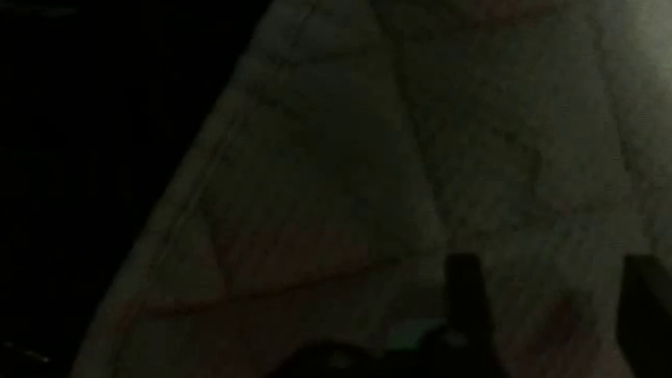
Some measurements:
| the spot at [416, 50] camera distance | 0.177 m |
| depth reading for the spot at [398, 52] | 0.177 m |
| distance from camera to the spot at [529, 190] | 0.180 m |
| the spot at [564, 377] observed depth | 0.182 m |
